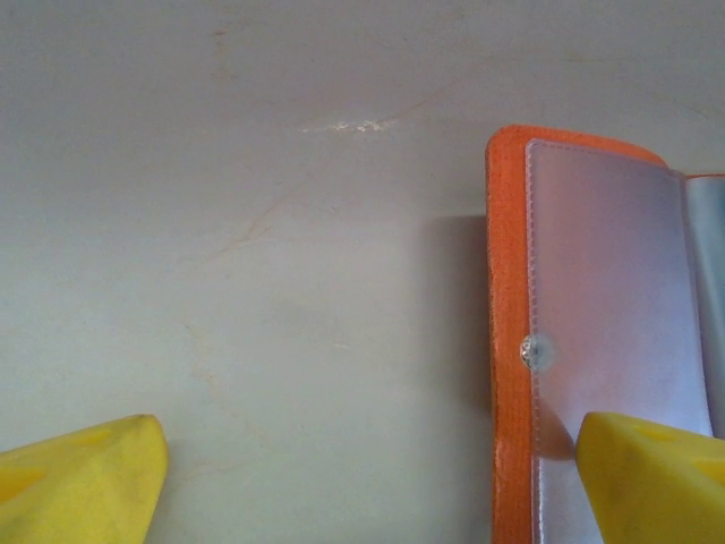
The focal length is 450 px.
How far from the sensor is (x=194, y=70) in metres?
0.12

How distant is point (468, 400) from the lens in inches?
4.54

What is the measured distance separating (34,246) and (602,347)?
134 millimetres

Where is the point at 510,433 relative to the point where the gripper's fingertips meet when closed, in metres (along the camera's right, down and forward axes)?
(0.029, -0.001, -0.001)

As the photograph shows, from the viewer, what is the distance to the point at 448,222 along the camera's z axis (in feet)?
0.40

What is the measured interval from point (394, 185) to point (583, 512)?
3.53 inches

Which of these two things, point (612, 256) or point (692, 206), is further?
point (692, 206)

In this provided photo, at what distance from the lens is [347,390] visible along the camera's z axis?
11.1 cm

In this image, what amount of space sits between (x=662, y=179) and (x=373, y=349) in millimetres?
87

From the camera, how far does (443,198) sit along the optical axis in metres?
0.12

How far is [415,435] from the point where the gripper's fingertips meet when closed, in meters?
0.02

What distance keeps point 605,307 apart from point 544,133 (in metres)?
0.04

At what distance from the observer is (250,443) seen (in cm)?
10.5

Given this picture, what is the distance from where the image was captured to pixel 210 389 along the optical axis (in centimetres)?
10.6

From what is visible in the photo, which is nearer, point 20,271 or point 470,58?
point 20,271

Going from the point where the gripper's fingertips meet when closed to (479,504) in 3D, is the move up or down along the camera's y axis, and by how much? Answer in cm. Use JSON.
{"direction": "down", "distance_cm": 2.4}

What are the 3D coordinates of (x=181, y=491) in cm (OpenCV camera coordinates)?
(-4.2, 5.0, 10.1)

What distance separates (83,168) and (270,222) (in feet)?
0.16

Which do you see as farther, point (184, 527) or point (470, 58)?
point (470, 58)

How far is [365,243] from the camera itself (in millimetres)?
118

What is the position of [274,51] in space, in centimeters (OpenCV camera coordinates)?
(-2.4, -6.1, 12.2)

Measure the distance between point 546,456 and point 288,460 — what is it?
0.06 meters

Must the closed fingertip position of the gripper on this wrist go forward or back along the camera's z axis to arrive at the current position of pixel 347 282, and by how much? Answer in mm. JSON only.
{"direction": "forward", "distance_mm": 22}

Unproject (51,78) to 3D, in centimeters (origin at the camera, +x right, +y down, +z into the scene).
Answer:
(-7.9, -4.9, 11.1)

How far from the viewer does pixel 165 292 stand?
0.11 m
